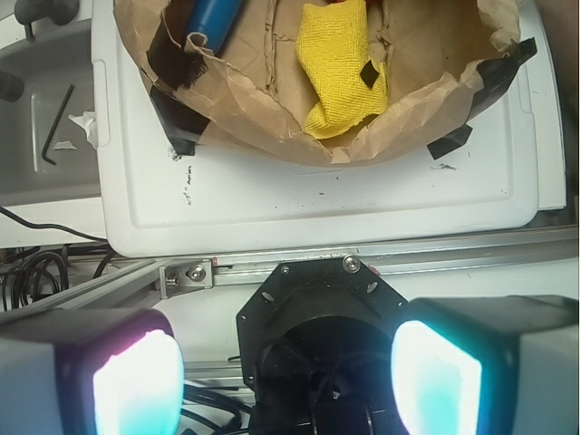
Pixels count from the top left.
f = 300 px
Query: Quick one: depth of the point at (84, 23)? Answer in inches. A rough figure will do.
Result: about 12 in
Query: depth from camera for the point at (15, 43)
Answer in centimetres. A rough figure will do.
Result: about 29 cm
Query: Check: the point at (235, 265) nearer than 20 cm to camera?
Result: no
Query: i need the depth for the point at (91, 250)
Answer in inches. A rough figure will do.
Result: about 11 in
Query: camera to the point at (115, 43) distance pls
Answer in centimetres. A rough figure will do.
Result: about 27 cm
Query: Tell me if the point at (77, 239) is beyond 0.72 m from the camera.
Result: no
